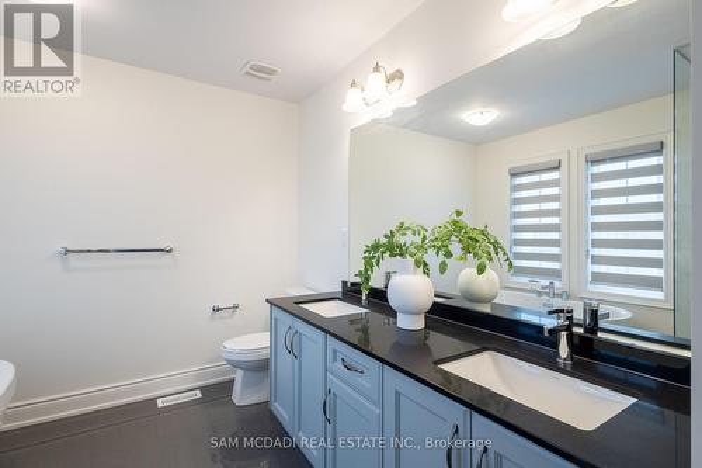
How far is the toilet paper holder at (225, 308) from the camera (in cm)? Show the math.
Opposite edges: (211, 309), (239, 306)
Physical span: about 23.6 cm
Span in pixels = sqrt((239 - 211)^2 + (309 - 306)^2) = 28 px
Focal length: about 340 px
Distance = focal length * physical span / span in pixels = 340 * 23.6 / 28 = 286.6 cm
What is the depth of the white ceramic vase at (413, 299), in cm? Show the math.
Opposite edges: (410, 259), (410, 330)
Physical span: about 31.6 cm
Span in pixels = 330 - 259 = 71 px
Distance = focal length * physical span / span in pixels = 340 * 31.6 / 71 = 151.3 cm
